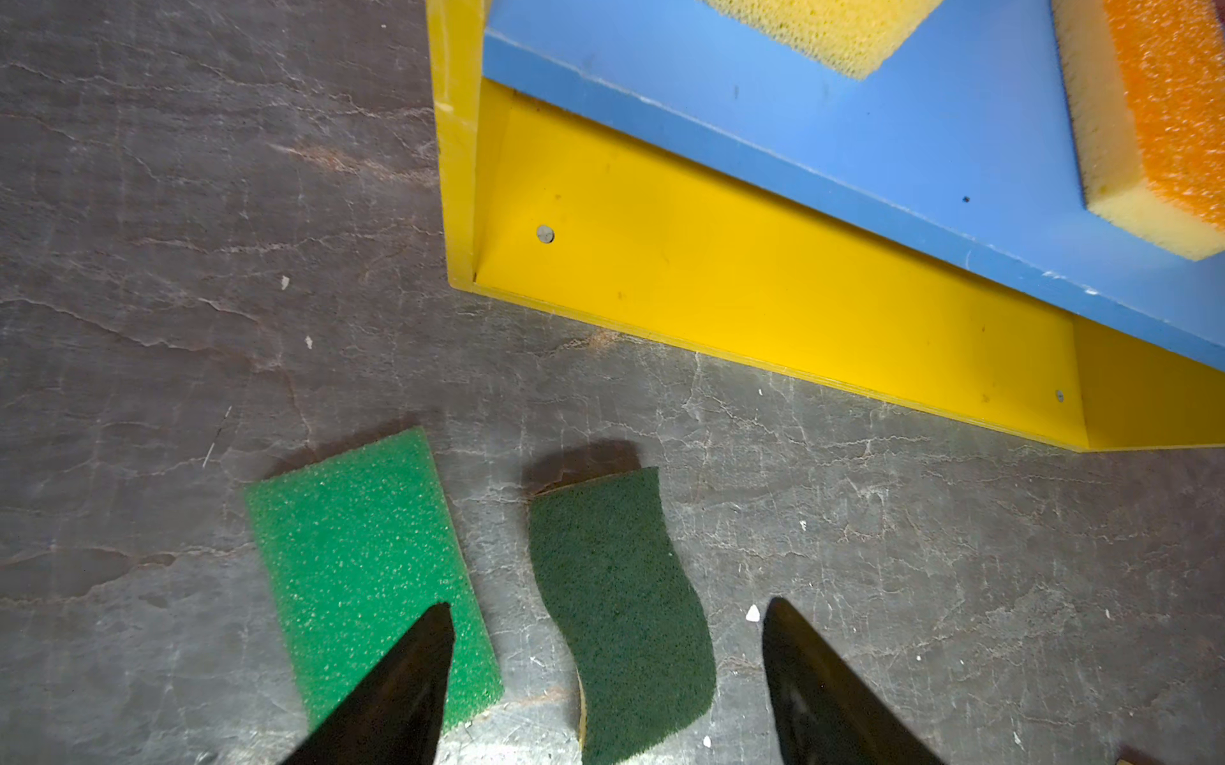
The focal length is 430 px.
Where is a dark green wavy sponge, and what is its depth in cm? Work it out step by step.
Position in the image: (623, 609)
Edges: (560, 633), (698, 597)
Size in the image = √((698 − 560)² + (633 − 597)²) = 143 px
Real size ≈ 6.9 cm
Distance = focal length × real size ÷ size in the image = 430 × 6.9 ÷ 143 = 20.7 cm
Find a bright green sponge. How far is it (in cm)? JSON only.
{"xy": [372, 569], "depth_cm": 17.6}
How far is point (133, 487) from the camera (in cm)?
17.2
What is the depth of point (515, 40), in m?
0.098
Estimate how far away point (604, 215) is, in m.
0.247
